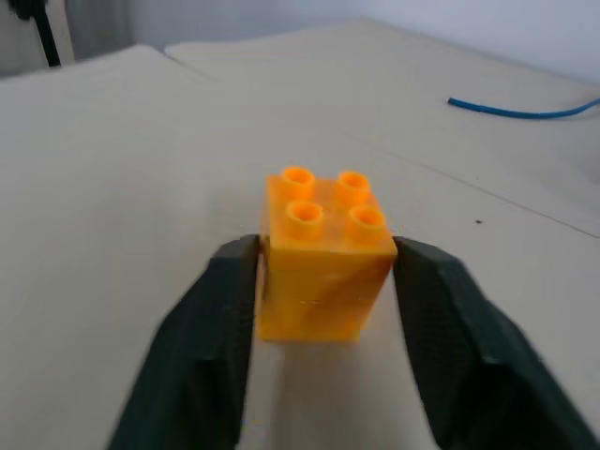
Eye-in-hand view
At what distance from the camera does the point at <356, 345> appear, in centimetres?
11.6 cm.
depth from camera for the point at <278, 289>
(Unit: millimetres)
102 mm.
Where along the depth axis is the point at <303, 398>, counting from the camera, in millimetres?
104 mm.
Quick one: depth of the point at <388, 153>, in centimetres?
25.4 cm.
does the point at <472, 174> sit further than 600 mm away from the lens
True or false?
False.
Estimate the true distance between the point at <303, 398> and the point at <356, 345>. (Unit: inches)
0.9 in.
